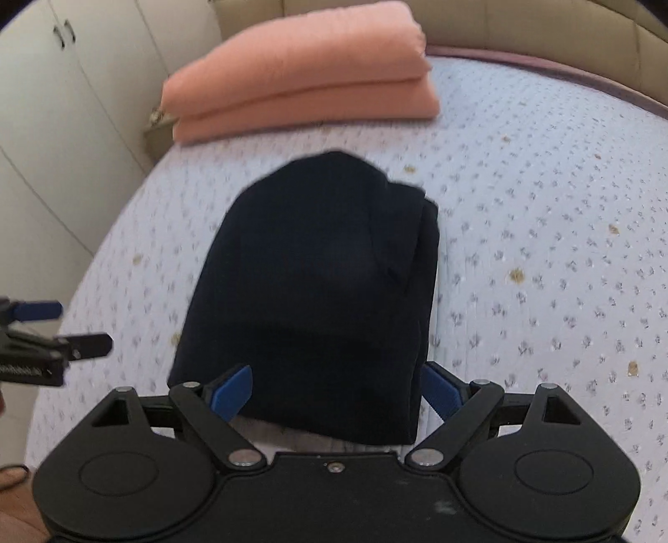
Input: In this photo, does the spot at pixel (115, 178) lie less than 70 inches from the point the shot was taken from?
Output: Yes
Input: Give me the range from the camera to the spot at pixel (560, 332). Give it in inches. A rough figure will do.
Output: Estimated at 12 inches.
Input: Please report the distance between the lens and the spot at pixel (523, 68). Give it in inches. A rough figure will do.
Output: Around 27 inches.
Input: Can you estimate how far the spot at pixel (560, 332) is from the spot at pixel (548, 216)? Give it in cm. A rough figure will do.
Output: 19 centimeters or so.
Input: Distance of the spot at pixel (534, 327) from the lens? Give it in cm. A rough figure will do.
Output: That's 31 centimeters.
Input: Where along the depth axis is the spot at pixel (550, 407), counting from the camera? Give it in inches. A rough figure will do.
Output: About 3 inches from the camera.
